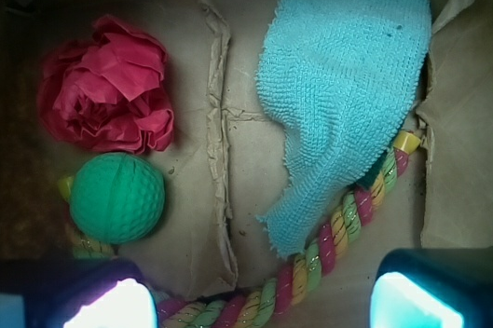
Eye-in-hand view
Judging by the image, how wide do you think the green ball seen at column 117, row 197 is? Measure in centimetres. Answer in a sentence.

To grasp the green ball seen at column 117, row 197, the gripper must open about 4.1cm.

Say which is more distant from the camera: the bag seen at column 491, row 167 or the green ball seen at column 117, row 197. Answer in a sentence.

In this photo, of the bag seen at column 491, row 167 and the green ball seen at column 117, row 197, the more distant one is the bag.

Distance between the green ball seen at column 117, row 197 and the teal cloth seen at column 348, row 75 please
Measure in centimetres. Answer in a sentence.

Going straight from the green ball seen at column 117, row 197 to the teal cloth seen at column 348, row 75 covers 10.8cm.

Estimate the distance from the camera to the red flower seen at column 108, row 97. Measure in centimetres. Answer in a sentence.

In this image, the depth of the red flower seen at column 108, row 97 is roughly 10.9cm.

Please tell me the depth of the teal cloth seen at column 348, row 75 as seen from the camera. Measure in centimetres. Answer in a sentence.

The camera is separated from the teal cloth seen at column 348, row 75 by 12.3cm.

